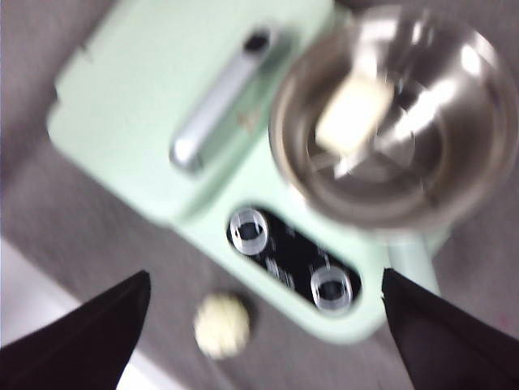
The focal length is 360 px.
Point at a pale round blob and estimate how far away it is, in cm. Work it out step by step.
Pixel: (222, 326)
Endpoints: (194, 326), (250, 326)
Size in pixels = 250 − 194 = 56 px
Actual size ≈ 5.6 cm
Depth = focal length × actual size / size in pixels = 360 × 5.6 / 56 = 36.0 cm
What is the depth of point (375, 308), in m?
0.31
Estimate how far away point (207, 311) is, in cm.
36.3
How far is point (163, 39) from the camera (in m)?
0.32
